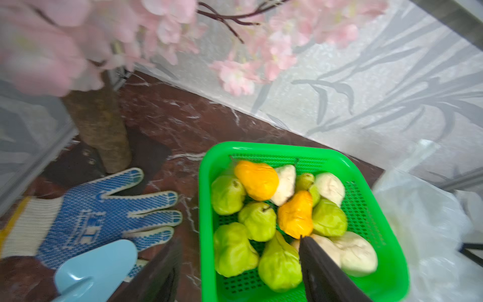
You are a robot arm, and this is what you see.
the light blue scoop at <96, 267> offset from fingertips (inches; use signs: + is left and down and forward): (+7.7, +5.9, +3.0)
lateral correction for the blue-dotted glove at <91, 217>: left
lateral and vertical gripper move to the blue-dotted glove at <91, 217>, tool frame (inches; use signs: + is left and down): (+9.1, +4.6)
